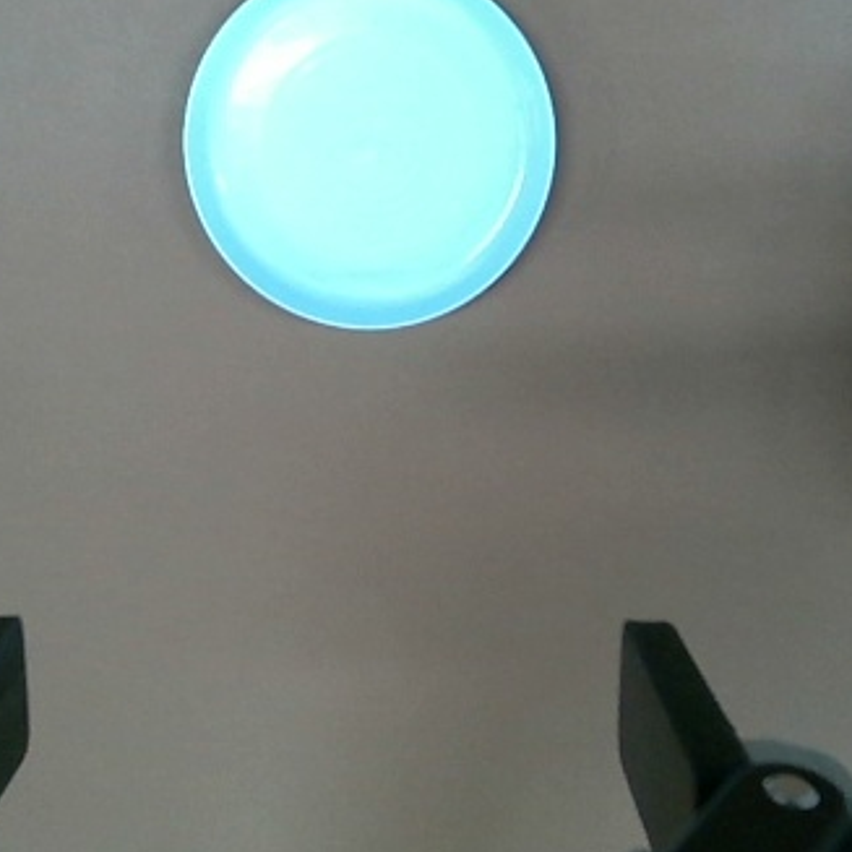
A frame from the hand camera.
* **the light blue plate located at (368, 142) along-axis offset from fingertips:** 0.36 meters
